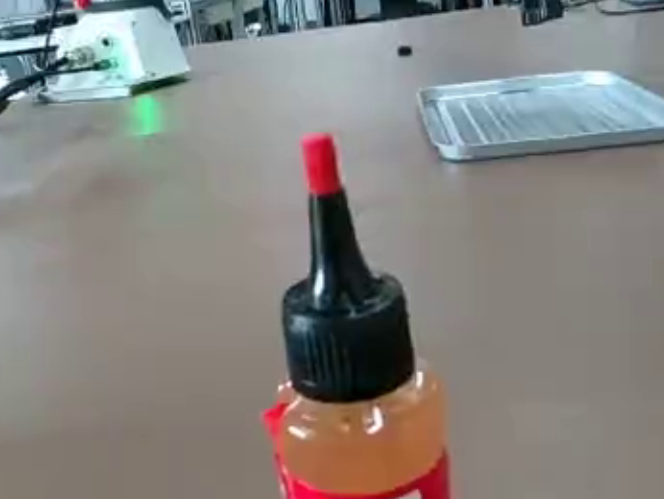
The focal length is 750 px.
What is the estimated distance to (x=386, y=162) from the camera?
59.8 cm

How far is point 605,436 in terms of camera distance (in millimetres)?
244

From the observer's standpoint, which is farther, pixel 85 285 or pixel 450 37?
pixel 450 37

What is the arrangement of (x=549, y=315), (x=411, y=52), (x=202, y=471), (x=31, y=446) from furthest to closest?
(x=411, y=52)
(x=549, y=315)
(x=31, y=446)
(x=202, y=471)

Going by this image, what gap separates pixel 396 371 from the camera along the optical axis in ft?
0.414

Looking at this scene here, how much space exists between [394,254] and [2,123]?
2.634 feet

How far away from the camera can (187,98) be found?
103.5 cm

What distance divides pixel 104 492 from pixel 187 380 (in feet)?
0.231

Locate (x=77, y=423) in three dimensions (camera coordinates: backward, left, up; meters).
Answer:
(-0.292, 0.101, -0.069)

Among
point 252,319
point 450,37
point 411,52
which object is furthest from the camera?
point 450,37

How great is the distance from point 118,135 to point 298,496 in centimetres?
76.4

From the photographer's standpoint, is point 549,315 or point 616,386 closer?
point 616,386

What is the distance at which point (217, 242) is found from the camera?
0.471m

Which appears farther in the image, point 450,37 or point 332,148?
point 450,37

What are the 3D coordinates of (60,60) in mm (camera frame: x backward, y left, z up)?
(-1116, 401, 278)

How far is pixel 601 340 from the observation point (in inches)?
11.87

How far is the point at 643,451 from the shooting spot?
0.769 ft

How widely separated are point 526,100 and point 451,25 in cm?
81.1

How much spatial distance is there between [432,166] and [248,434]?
0.344m

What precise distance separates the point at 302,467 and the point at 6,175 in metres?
0.673

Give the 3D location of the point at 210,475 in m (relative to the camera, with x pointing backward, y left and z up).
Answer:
(-0.251, 0.042, -0.077)

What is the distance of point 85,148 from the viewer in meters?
0.792

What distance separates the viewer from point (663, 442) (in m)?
0.237
